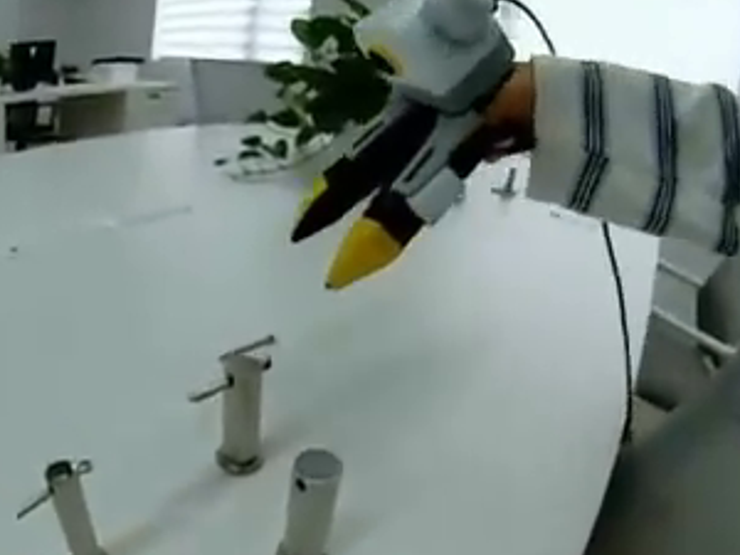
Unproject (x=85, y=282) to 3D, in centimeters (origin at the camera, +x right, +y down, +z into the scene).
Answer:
(-25.9, -0.3, 43.1)

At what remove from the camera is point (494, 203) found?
1.035 meters

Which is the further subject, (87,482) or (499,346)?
(499,346)

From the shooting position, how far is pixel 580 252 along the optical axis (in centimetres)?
84.1

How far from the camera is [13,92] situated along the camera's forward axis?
2.714 metres

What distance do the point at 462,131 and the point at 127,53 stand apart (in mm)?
4901

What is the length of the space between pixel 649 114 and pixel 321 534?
30.0 centimetres

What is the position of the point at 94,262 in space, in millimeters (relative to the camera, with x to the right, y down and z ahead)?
(-272, -23, 474)

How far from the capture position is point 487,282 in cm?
60.3

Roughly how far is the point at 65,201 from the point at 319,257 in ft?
1.260

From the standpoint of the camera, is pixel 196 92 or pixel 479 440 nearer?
pixel 479 440

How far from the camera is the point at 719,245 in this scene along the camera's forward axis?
11.47 inches

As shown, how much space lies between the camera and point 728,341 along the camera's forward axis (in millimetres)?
1060

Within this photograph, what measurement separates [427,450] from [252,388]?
0.127m

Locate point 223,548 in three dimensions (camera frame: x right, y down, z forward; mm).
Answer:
(-68, 126, 215)

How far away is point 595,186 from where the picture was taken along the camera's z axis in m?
0.308

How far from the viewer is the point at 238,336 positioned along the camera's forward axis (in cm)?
39.3

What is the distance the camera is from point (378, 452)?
30.1 centimetres

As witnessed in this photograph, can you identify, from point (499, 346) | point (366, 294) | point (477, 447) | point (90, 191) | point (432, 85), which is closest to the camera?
point (432, 85)

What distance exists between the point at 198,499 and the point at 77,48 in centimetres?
589.5

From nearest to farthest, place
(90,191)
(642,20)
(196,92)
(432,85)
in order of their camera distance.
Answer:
1. (432,85)
2. (90,191)
3. (196,92)
4. (642,20)

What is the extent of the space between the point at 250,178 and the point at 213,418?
0.622 m

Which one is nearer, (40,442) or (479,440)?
(40,442)
